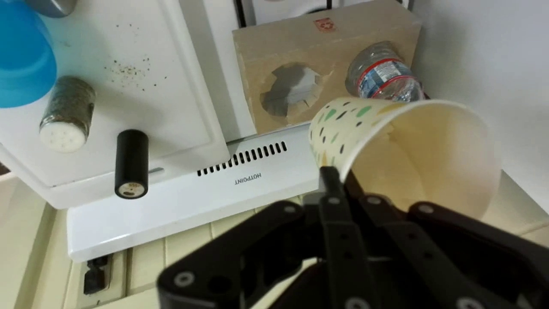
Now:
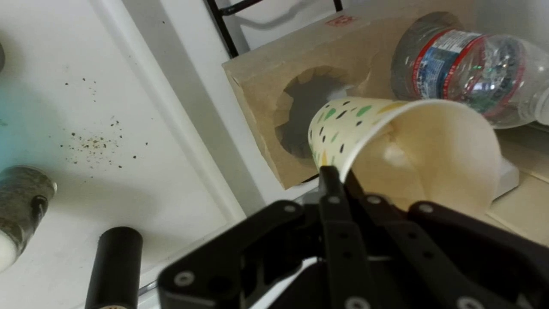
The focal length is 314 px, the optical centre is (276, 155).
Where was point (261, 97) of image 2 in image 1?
[256, 74]
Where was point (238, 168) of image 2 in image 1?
[226, 103]
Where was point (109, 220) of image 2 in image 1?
[127, 123]
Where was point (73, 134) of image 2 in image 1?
[115, 61]
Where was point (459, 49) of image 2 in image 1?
[386, 79]
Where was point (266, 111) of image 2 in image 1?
[257, 83]
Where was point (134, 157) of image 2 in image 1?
[155, 85]
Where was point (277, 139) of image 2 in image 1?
[259, 101]
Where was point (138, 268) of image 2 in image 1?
[147, 161]
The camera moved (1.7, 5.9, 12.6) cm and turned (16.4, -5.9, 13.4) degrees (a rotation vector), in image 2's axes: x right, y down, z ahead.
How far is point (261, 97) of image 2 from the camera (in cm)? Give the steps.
In image 1: (256, 74)
Lens distortion: small
Corrected for the turn = (256, 74) rotated by (-16.4, 5.9, -13.4) degrees = (281, 168)
Parallax in y = 168 − 97 = 71 px
Pixels from centre = 168 − 155 = 13 px
Depth = (focal length × move down − pixels from centre × move ahead) / parallax = (314 × 5.9 − 13 × 12.6) / 71 = (1852.6 − 163.8) / 71 = 1688.8 / 71 = 23.8 cm
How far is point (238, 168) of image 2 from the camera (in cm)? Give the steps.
In image 1: (226, 103)
Lens distortion: small
Corrected for the turn = (226, 103) rotated by (-16.4, 5.9, -13.4) degrees = (259, 202)
Parallax in y = 202 − 168 = 34 px
Pixels from centre = 202 − 155 = 47 px
Depth = (focal length × move down − pixels from centre × move ahead) / parallax = (314 × 5.9 − 47 × 12.6) / 34 = (1852.6 − 592.2) / 34 = 1260.4 / 34 = 37.1 cm
